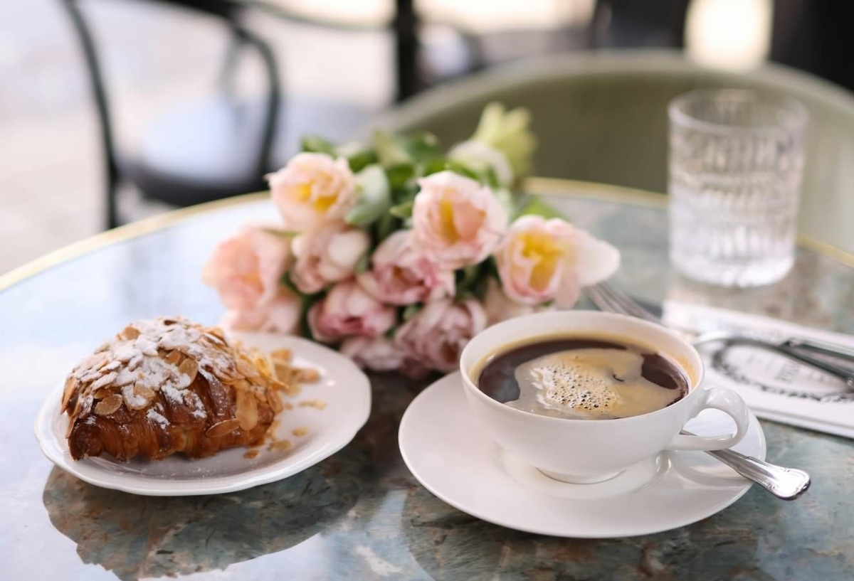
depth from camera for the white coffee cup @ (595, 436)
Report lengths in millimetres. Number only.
628

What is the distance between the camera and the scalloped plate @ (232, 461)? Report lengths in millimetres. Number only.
694

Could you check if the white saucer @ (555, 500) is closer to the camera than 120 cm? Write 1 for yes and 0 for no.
1

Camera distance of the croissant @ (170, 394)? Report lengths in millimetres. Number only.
681

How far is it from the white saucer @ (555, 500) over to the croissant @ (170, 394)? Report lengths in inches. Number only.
7.0

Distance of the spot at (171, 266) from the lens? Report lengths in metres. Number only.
0.912

